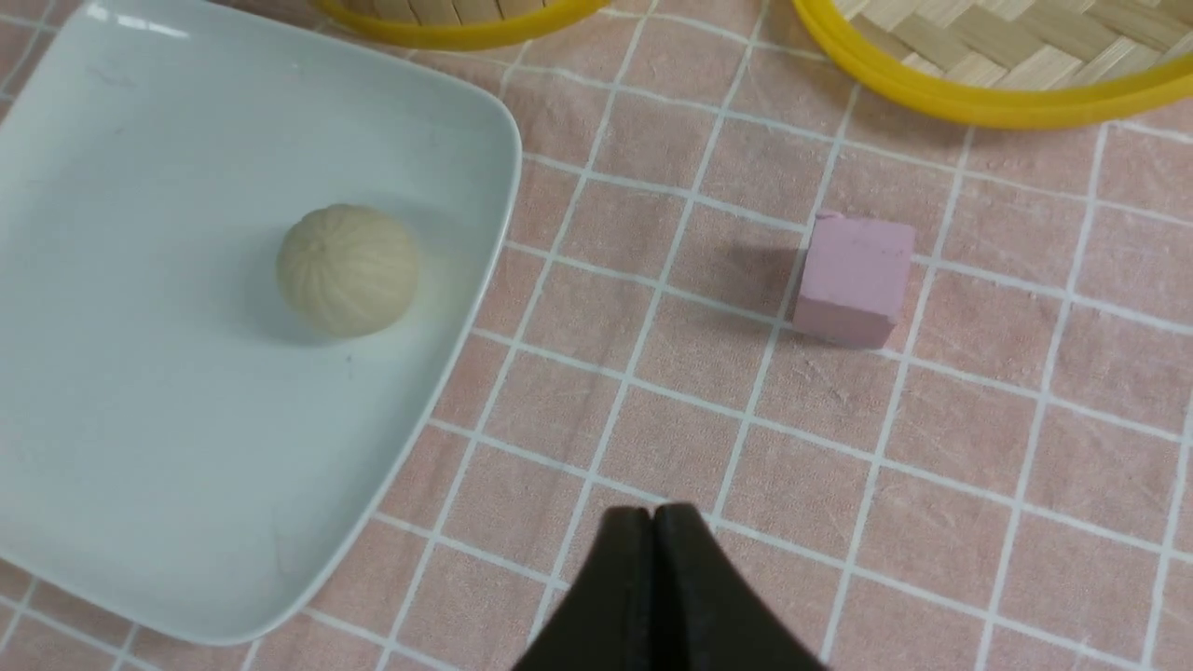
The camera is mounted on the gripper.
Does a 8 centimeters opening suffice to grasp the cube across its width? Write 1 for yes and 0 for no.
1
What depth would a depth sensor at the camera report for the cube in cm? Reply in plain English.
Its depth is about 29.3 centimeters.
